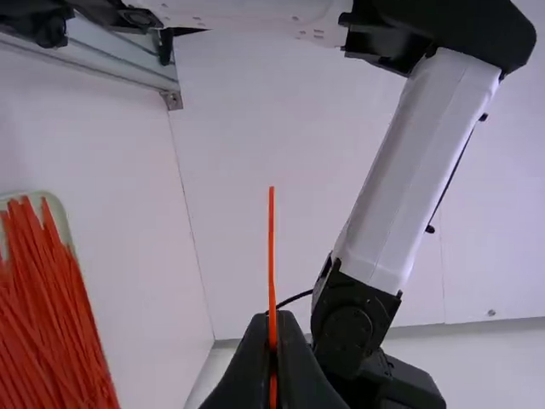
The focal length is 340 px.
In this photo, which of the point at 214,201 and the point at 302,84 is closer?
the point at 302,84

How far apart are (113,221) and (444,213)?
698 millimetres

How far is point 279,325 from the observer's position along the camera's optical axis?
0.267 ft

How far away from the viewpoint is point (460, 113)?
0.23 metres

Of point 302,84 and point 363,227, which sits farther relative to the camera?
point 302,84

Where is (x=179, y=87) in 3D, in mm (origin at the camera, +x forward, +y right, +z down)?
(769, -218, -280)

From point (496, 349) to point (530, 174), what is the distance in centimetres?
40.9

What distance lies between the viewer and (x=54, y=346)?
0.38 metres

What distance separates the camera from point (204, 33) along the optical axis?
2.433 feet

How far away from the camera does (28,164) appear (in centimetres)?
38.1

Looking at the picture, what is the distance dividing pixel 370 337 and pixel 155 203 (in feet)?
1.77

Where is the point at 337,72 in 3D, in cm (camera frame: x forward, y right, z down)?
(73.4, 14.1, -29.9)

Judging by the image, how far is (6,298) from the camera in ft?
1.08

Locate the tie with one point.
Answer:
(271, 256)

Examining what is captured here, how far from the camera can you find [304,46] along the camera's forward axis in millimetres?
729

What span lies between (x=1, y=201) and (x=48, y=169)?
0.08m

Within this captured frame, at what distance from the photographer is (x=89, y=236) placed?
1.541ft

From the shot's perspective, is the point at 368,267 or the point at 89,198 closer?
the point at 368,267
